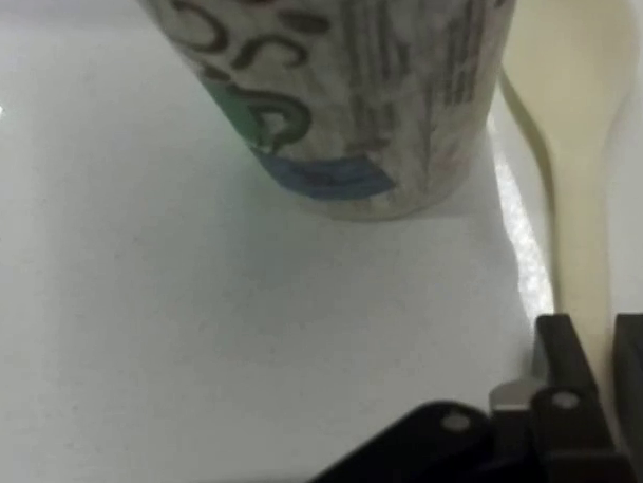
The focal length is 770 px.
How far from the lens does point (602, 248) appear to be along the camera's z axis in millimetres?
175

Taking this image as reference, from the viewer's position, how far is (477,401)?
17.1 centimetres

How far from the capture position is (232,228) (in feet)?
0.65

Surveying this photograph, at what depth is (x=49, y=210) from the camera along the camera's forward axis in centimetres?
20.9

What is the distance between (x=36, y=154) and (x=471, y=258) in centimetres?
11.5

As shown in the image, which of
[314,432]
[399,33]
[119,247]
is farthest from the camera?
[119,247]

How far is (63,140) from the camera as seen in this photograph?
21.6 centimetres

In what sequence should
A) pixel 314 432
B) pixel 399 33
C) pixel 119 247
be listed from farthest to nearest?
pixel 119 247 → pixel 314 432 → pixel 399 33

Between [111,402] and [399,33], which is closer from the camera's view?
[399,33]

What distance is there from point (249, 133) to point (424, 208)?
0.05 meters

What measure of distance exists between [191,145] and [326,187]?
0.169ft

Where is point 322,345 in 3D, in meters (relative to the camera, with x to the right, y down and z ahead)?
(0.001, 0.024, 0.182)

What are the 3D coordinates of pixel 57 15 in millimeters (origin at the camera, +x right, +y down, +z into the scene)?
(-71, -62, 233)

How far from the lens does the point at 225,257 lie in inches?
7.68

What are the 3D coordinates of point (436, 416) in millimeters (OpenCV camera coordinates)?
(18, 27, 118)

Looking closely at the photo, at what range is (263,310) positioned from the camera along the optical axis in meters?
0.19

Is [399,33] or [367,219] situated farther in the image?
[367,219]

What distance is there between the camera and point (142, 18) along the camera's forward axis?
0.23 metres

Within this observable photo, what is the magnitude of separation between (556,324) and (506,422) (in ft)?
0.12

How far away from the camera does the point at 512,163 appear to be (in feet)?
0.63

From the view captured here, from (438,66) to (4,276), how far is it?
0.412 ft

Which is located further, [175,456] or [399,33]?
[175,456]
